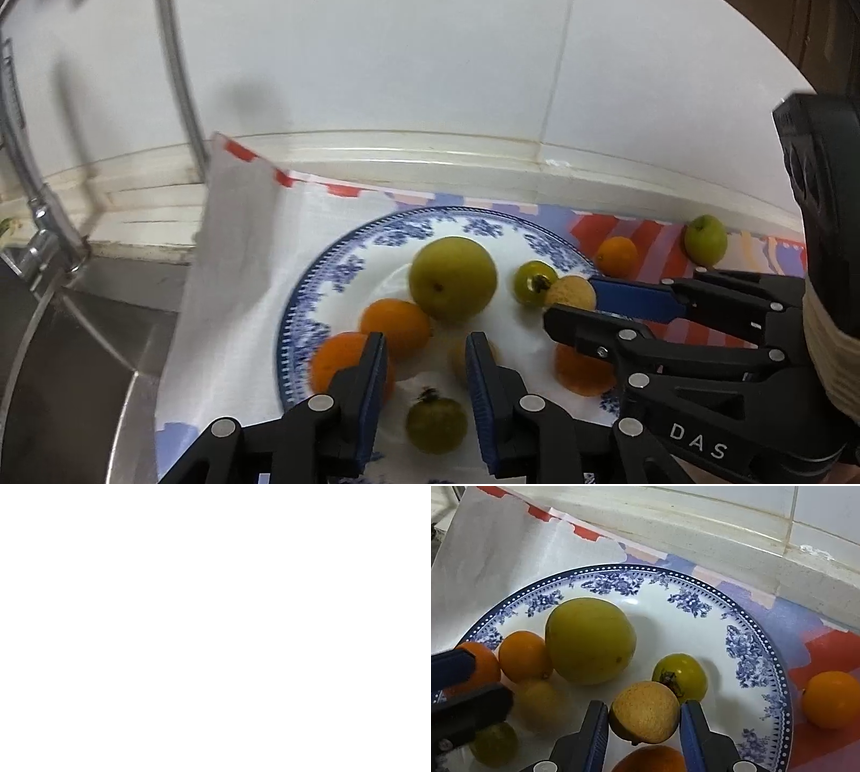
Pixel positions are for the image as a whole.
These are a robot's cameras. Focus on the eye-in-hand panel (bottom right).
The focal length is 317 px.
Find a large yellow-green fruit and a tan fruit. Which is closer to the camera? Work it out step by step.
Large yellow-green fruit: pixel (591, 640), depth ≈ 15.7 cm
Tan fruit: pixel (644, 712), depth ≈ 11.3 cm
Compare the depths: 11.3 < 15.7
Closer to the camera: tan fruit
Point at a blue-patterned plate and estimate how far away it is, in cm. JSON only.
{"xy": [758, 661], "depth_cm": 17.0}
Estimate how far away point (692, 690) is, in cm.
15.2
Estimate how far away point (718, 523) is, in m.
0.204
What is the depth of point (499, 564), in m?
0.245
